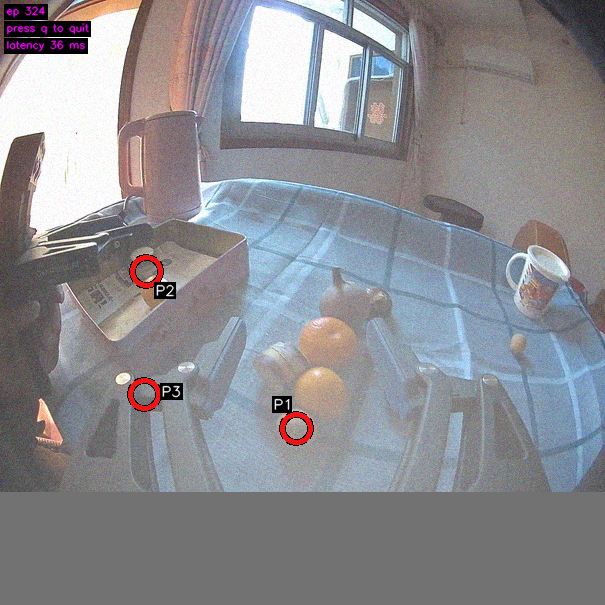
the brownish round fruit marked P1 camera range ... 11.4cm
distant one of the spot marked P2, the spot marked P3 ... the spot marked P2
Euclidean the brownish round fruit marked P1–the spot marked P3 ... 9.4cm
